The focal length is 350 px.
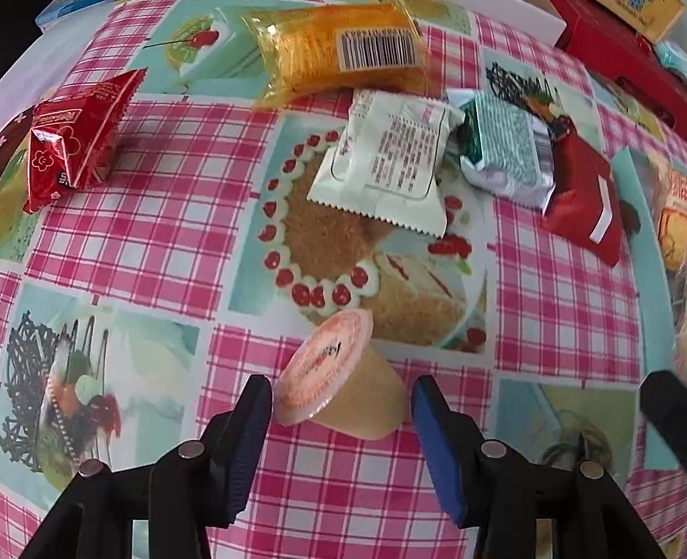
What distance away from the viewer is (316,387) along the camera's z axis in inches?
3.78

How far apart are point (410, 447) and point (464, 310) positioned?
6.5cm

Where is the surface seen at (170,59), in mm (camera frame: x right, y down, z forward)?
(-116, -150, 180)

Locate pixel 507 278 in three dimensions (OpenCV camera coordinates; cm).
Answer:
(8.3, -0.1, 16.2)

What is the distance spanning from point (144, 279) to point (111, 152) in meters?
0.075

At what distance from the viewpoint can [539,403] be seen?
14.3 centimetres

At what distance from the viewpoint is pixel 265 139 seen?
0.555 feet

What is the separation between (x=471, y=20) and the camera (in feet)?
0.742

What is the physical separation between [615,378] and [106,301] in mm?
275

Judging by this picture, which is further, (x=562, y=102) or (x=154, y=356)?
(x=562, y=102)

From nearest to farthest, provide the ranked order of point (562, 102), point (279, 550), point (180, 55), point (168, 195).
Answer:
point (279, 550) → point (168, 195) → point (180, 55) → point (562, 102)

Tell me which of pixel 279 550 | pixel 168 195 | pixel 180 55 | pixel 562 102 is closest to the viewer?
pixel 279 550

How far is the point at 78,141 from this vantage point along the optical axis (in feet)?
0.365

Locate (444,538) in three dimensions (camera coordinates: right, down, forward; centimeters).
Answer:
(4.5, 11.2, 11.6)

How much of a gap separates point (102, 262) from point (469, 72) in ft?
0.854

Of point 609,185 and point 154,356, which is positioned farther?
point 609,185

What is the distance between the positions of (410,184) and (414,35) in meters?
0.096

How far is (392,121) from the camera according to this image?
0.531ft

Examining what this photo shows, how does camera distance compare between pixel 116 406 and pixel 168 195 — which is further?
pixel 168 195

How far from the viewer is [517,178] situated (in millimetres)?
159

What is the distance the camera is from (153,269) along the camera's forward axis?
0.141 meters

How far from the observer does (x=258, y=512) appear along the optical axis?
11.4cm

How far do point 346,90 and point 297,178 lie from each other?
0.074 metres
